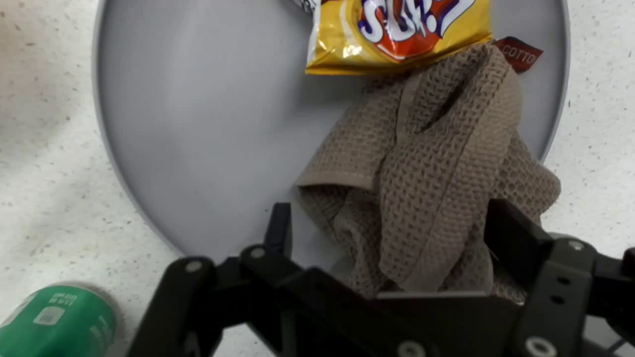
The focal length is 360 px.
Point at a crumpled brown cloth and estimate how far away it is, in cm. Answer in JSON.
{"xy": [432, 173], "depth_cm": 16.4}
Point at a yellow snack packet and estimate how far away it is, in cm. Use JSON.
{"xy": [402, 35], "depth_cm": 16.4}
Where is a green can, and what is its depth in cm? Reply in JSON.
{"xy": [60, 323], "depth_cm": 19.7}
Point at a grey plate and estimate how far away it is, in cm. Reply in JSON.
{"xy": [198, 123], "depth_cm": 20.5}
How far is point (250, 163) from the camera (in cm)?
21.8
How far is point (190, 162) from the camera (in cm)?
21.1
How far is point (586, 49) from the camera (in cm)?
23.2
